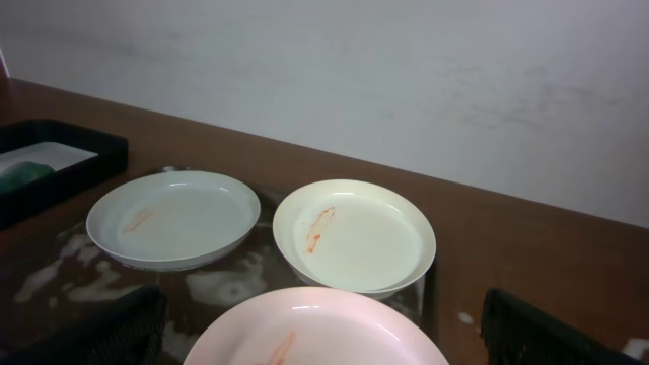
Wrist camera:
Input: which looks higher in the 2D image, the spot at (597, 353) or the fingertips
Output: The fingertips.
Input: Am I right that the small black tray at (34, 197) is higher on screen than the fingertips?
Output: Yes.
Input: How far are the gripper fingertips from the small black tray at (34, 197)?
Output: ~43.5 centimetres.
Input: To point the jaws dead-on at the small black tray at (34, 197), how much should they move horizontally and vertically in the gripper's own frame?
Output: 33.3 centimetres to the left, then 10.2 centimetres down.
